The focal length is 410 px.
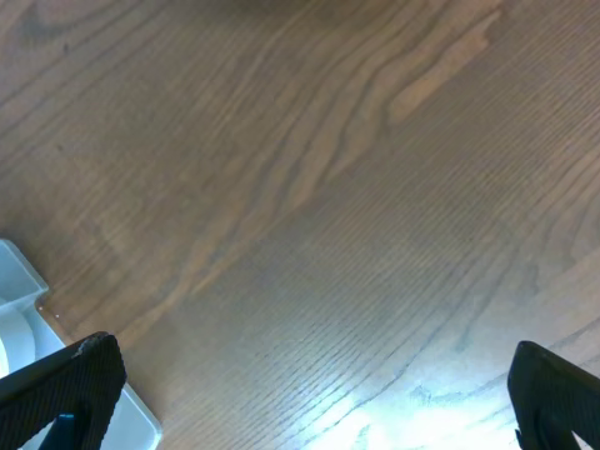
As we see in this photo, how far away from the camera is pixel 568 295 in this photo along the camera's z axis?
31.7cm

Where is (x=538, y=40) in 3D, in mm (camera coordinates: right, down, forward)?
(186, -144, 308)

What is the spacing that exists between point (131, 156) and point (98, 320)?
0.148 metres

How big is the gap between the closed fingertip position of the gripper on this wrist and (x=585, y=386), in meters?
0.055

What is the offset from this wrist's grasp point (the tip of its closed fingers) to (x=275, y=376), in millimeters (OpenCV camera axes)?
(-23, 96, 253)

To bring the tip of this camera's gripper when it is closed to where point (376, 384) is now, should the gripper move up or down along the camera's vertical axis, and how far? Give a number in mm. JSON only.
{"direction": "down", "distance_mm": 99}

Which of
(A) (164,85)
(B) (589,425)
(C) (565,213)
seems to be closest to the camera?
(B) (589,425)

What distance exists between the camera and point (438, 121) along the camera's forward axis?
12.62 inches

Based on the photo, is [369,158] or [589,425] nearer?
[589,425]

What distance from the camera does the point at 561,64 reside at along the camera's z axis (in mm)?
307

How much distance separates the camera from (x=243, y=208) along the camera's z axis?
343 millimetres

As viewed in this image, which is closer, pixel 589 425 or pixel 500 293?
pixel 589 425

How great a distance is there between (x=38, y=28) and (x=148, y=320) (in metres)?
0.272

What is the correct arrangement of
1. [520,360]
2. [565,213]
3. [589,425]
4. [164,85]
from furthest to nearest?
[164,85]
[565,213]
[520,360]
[589,425]

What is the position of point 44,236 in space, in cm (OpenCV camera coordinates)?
(-22.8, 1.1, 36.5)

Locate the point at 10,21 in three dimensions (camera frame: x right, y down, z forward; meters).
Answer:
(-0.253, -0.178, 0.357)

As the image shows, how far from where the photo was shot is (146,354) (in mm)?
361

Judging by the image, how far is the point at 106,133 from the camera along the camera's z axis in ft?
1.157

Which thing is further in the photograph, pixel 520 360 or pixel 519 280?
pixel 519 280

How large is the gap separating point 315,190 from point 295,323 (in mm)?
113

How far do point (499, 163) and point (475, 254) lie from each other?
7.5 centimetres

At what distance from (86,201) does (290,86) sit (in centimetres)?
20.3

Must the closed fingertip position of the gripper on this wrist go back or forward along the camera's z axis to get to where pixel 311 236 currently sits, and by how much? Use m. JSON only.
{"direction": "forward", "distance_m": 0.243}

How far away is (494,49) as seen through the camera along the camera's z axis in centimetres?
31.2

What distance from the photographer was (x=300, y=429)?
13.73 inches

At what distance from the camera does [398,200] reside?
328mm

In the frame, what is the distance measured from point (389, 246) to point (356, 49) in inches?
6.38
